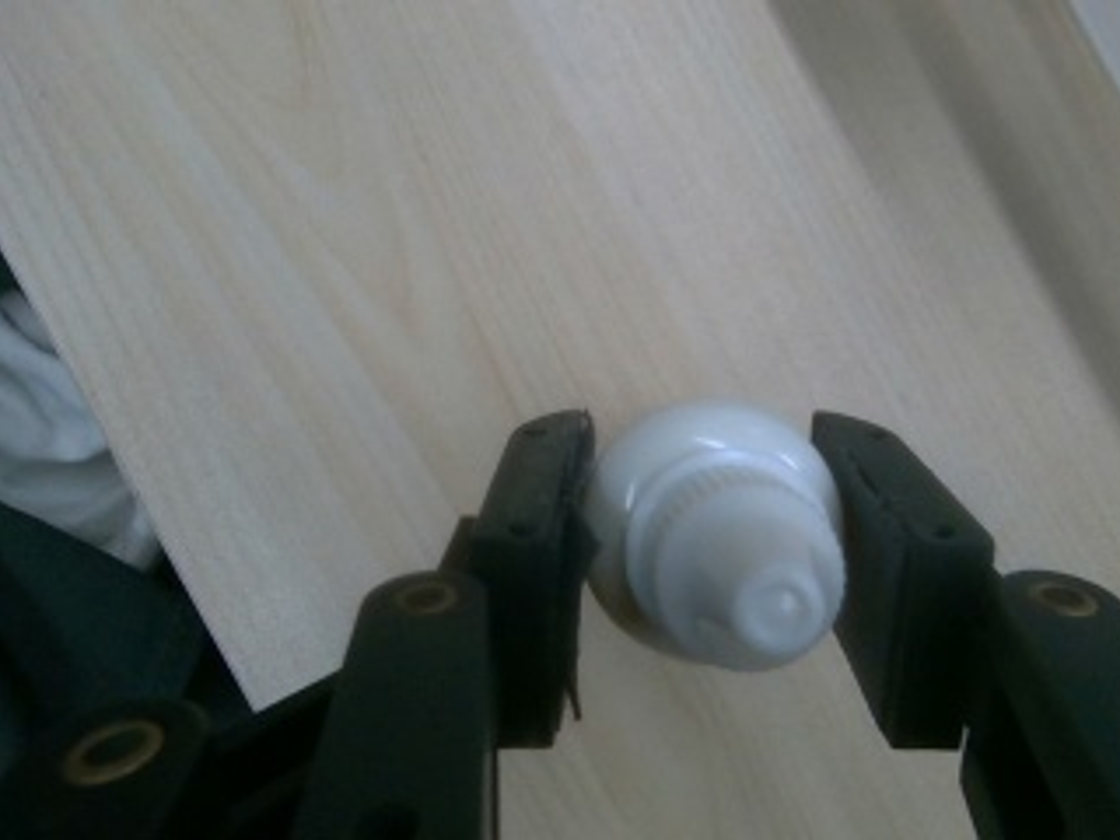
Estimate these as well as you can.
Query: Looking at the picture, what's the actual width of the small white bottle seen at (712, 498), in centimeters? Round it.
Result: 3 centimeters
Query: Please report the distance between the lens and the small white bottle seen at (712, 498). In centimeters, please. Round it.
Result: 8 centimeters
